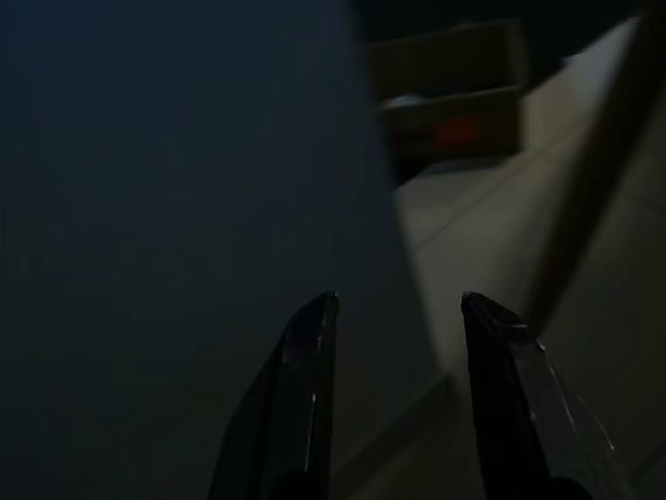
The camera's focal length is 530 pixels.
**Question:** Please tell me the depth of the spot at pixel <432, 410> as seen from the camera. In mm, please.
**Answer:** 770 millimetres

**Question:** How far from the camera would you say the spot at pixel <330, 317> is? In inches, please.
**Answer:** 3.9 inches

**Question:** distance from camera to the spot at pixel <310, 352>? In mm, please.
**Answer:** 87 millimetres

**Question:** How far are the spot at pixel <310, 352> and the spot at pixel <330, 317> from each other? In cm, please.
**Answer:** 1.3 centimetres

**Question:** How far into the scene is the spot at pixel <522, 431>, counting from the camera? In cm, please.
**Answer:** 7.1 centimetres

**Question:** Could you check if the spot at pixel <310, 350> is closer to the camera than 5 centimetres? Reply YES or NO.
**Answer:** NO

